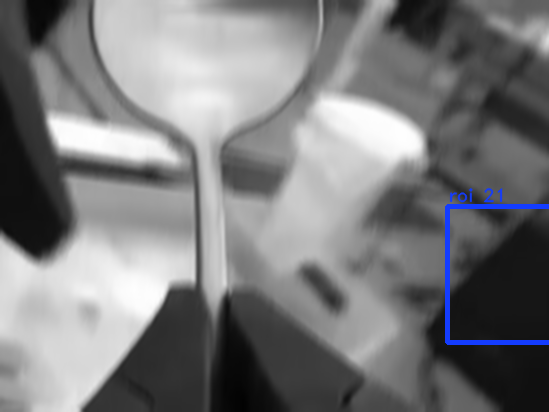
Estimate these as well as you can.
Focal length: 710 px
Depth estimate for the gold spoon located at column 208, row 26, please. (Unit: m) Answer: 0.12 m
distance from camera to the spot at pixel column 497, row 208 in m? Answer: 3.90 m
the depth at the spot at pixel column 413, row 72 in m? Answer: 5.39 m
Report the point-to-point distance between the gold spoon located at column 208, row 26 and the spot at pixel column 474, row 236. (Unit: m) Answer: 3.74 m
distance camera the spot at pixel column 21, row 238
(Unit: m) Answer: 0.13 m
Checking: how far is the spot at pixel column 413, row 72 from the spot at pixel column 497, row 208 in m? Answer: 1.79 m
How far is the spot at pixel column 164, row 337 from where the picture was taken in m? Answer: 0.08 m
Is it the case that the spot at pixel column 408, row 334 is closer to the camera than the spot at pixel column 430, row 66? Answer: yes
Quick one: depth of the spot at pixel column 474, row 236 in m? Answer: 3.72 m
